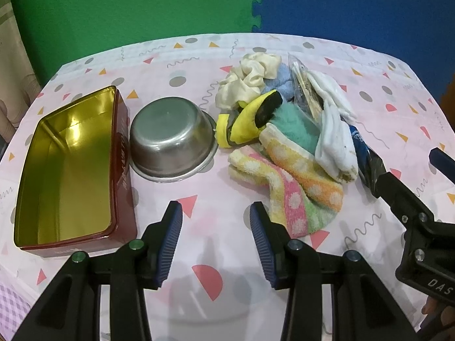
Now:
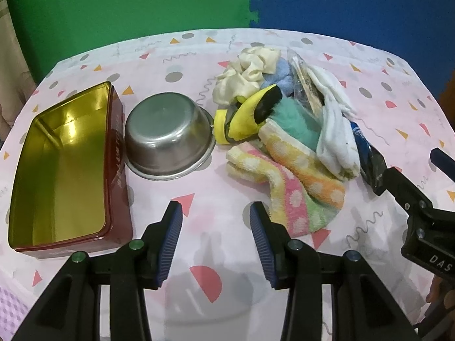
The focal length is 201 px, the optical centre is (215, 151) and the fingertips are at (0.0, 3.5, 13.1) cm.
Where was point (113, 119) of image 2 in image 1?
[119, 123]
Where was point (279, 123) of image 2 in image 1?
[279, 127]
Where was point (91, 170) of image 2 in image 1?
[94, 172]
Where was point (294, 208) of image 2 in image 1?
[293, 210]
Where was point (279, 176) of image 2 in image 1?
[278, 179]
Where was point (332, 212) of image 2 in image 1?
[330, 214]
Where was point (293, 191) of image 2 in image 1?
[292, 193]
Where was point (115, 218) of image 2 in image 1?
[120, 218]
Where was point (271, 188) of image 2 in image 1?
[271, 191]
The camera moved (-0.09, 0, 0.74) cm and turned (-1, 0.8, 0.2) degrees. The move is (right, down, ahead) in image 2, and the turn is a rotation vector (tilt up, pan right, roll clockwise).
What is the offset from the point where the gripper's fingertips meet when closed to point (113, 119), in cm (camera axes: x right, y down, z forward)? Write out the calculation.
Same point in image 1: (119, 123)
Lens distortion: too large to triangulate
Estimated depth: about 23.9 cm
Right of the camera: about -13.4 cm
Down from the camera: about -4.2 cm
Offset = (right, down, depth) - fingertips = (-13.4, -4.2, 23.9) - (0.0, 3.5, 13.1) = (-13.4, -7.7, 10.8) cm
Between the fingers? no
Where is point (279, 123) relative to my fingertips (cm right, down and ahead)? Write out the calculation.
Same point in image 1: (279, 127)
Lens distortion: small
Without the rotation = (279, 127) rotated by (1, -0.8, -0.2) degrees = (276, 123)
Shift in x = 276 - 279 = -3 px, too small to triangulate
Estimated depth: about 20.1 cm
Right of the camera: about 6.7 cm
Down from the camera: about -2.9 cm
Offset = (right, down, depth) - fingertips = (6.7, -2.9, 20.1) - (0.0, 3.5, 13.1) = (6.7, -6.4, 7.0) cm
Between the fingers? no
